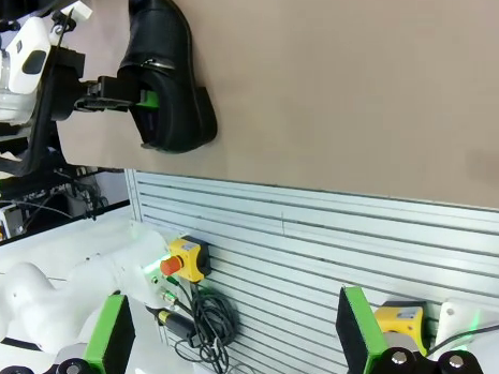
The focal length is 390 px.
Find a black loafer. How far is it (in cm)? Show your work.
Position in the image: (158, 58)
Opposite edges: (130, 75), (192, 58)
Span in pixels = sqrt((192 - 130)^2 + (75 - 58)^2) = 64 px
Actual span: about 8.6 cm
Distance from the camera = focal length * actual span / span in pixels = 390 * 8.6 / 64 = 52.4 cm
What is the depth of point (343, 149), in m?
0.40
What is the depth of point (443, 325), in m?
0.47
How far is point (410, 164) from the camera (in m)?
0.35
